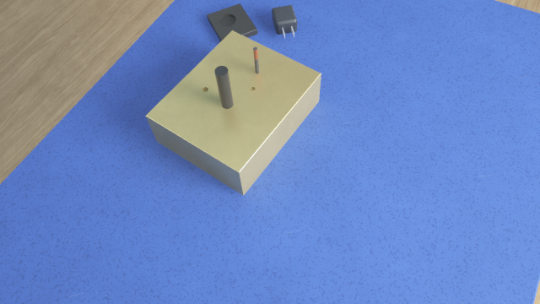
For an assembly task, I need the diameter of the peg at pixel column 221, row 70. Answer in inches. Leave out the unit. 0.5
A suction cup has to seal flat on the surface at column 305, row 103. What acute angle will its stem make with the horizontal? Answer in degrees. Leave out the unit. 0
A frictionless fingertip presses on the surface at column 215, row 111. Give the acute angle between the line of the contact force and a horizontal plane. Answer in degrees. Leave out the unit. 90
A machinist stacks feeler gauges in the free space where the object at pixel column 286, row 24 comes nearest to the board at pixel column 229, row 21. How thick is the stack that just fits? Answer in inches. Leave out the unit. 1.0
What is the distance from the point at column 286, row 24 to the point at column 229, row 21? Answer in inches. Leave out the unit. 3.3
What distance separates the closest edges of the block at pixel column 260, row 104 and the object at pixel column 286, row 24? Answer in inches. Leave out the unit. 2.4
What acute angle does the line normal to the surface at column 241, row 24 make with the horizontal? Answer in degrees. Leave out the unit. 90
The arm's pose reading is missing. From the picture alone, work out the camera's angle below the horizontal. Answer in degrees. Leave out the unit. 58
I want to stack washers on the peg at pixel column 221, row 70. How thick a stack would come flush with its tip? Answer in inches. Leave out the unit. 2.1
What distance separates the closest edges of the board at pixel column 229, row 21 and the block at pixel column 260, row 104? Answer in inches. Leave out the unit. 1.2
